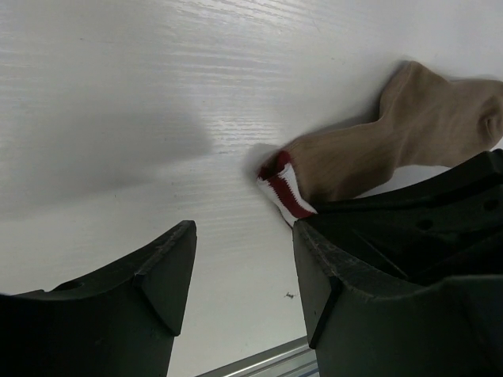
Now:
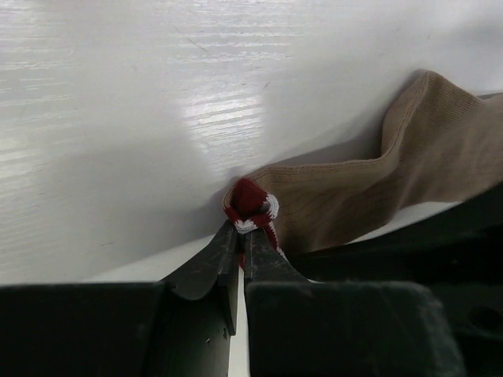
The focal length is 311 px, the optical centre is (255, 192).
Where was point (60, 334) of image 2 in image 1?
on the gripper
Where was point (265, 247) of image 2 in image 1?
on the gripper
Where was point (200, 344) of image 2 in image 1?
on the gripper
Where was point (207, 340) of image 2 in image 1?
on the gripper
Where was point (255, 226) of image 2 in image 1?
on the gripper
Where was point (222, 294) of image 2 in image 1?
on the gripper
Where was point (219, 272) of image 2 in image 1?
on the gripper
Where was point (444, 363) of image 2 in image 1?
on the gripper
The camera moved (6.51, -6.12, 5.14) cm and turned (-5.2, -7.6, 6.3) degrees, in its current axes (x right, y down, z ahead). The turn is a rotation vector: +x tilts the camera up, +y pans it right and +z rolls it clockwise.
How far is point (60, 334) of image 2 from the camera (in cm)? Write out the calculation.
In image 1: it moves with the camera, so can't triangulate
Depth by eye ≈ 3.1 cm
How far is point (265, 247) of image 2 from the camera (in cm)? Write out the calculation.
In image 1: it moves with the camera, so can't triangulate
Depth by eye ≈ 10.5 cm
